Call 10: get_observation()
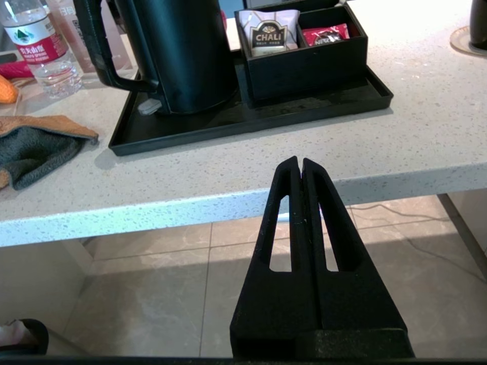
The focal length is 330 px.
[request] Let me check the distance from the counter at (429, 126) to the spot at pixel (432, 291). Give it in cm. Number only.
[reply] 93.0
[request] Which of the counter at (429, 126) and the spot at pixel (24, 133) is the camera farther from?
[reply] spot at pixel (24, 133)
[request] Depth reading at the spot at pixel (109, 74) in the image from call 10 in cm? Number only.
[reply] 40.8
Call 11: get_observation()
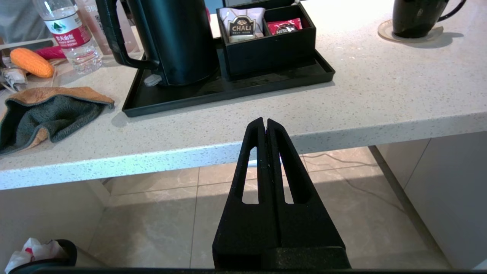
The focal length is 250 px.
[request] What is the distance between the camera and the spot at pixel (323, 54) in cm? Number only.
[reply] 50.8
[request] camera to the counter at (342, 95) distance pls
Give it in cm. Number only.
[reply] 40.1
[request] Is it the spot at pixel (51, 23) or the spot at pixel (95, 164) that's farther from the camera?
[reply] spot at pixel (51, 23)
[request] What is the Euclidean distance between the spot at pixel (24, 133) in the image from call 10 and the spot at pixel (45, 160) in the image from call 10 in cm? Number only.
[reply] 4.1
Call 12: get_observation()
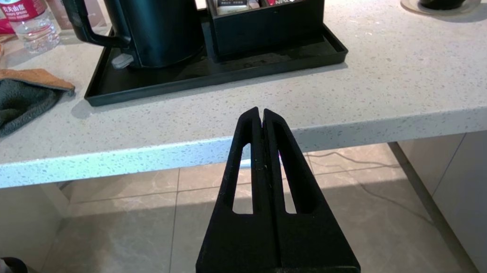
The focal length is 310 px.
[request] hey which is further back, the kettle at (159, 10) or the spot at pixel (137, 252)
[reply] spot at pixel (137, 252)
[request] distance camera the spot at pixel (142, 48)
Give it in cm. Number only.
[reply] 44.5
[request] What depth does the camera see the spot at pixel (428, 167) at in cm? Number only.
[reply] 114.2
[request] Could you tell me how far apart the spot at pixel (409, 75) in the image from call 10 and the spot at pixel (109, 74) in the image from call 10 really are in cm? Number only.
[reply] 41.2
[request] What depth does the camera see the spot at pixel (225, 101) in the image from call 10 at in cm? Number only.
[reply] 49.0
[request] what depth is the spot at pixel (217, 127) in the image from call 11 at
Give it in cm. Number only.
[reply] 38.1
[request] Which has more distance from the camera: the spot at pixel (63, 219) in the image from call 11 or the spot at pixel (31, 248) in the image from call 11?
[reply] spot at pixel (63, 219) in the image from call 11
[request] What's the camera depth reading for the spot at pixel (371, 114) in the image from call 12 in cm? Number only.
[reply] 35.7
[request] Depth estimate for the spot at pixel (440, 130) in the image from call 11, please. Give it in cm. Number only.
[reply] 35.8
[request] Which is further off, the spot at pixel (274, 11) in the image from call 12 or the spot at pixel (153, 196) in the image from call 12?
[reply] spot at pixel (153, 196) in the image from call 12
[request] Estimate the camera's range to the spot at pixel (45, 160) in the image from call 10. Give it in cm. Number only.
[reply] 44.5
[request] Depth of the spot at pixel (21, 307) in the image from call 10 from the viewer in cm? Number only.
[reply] 109.1
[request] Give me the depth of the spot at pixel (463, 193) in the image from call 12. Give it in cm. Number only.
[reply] 97.5
